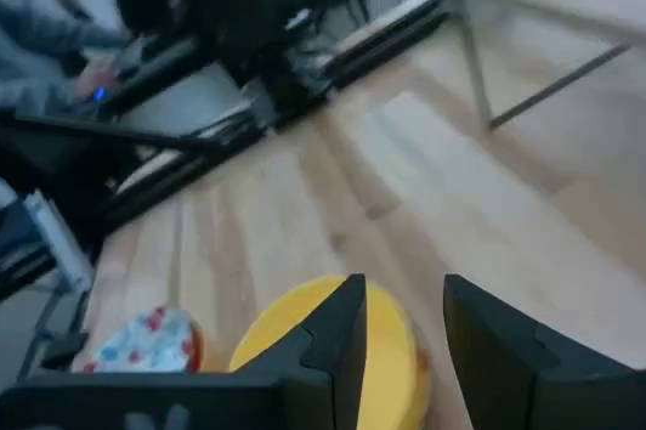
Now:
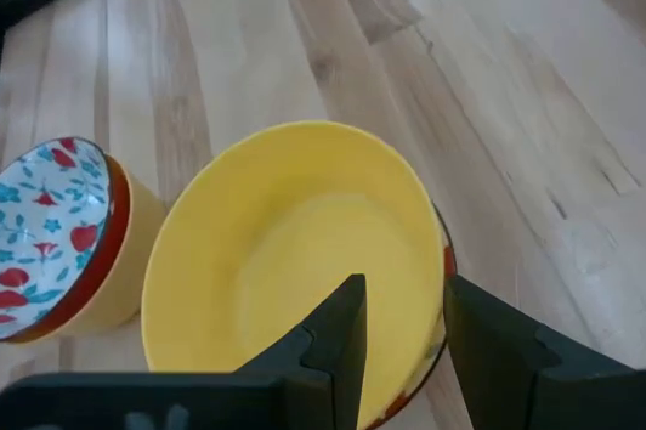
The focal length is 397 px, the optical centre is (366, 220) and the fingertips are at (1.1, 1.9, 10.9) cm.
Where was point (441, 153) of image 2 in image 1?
[424, 289]
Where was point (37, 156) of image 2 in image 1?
[135, 322]
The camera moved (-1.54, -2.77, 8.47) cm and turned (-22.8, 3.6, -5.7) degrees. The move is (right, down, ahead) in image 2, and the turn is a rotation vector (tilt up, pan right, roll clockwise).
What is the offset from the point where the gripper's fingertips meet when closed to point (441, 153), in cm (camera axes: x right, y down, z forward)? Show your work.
Match in image 1: (424, 289)
Lens distortion: small
With the camera's turn undone = (424, 289) rotated by (22.8, -3.6, 5.7) degrees = (400, 133)
Parallax in x = 400 - 441 = -41 px
Pixels from centre = 400 - 366 = 34 px
Depth = (focal length * move right - pixels from centre * move ahead) / parallax = (397 * (-1.54) - 34 * 8.47) / (-41) = (-611.38 - 287.98) / (-41) = -899.36 / (-41) = 21.9 cm
Right of the camera = (x - centre x) * depth / focal length = (441 - 366) * 21.9 / 397 = 4.1 cm
Down from the camera = (y - centre y) * depth / focal length = (153 - 220) * 21.9 / 397 = -3.7 cm
Offset = (right, down, depth) - fingertips = (4.1, -3.7, 21.9) - (1.1, 1.9, 10.9) = (3.0, -5.6, 11.0) cm
Would closing now pinch that exact spot? no
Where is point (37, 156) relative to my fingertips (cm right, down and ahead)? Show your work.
Match in image 1: (135, 322)
Lens distortion: small
With the camera's turn undone = (135, 322) rotated by (22.8, -3.6, 5.7) degrees = (101, 137)
Parallax in x = 101 - 37 = 64 px
Pixels from centre = 101 - 366 = -265 px
Depth = (focal length * move right - pixels from centre * move ahead) / parallax = (397 * (-1.54) - (-265) * 8.47) / 64 = (-611.38 - (-2244.55)) / 64 = 1633.17 / 64 = 25.5 cm
Right of the camera: about -21.5 cm
Down from the camera: about -4.2 cm
Offset = (right, down, depth) - fingertips = (-21.5, -4.2, 25.5) - (1.1, 1.9, 10.9) = (-22.6, -6.1, 14.6) cm
Would closing now pinch that exact spot? no
